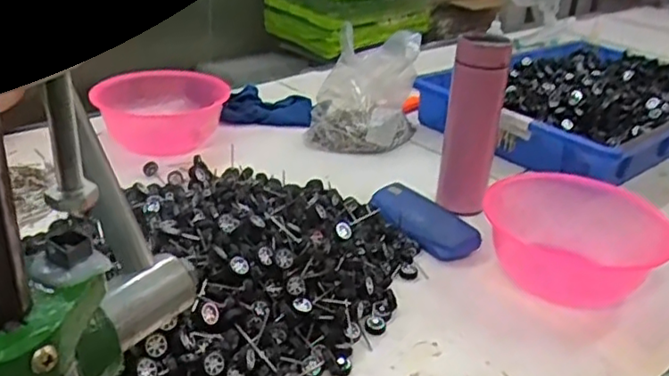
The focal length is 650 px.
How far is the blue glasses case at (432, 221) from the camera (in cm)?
78.6
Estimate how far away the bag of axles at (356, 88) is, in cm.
105.7
